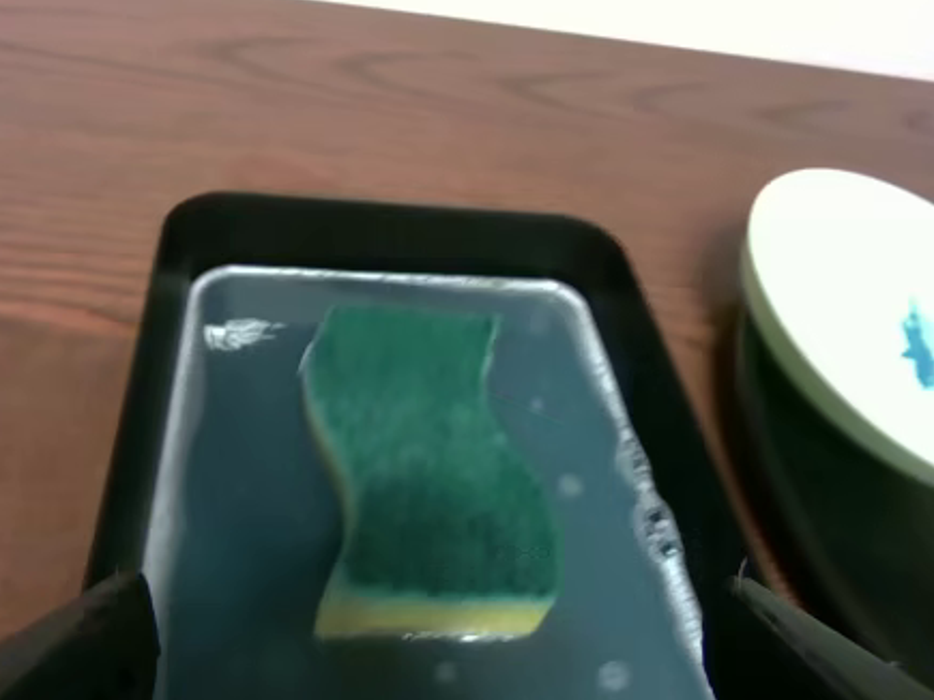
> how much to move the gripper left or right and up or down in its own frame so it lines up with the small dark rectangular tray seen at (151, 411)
9.6 cm left / 4.6 cm down
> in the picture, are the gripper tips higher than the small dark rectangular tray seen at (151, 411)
no
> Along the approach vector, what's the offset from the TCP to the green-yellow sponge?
11.2 cm
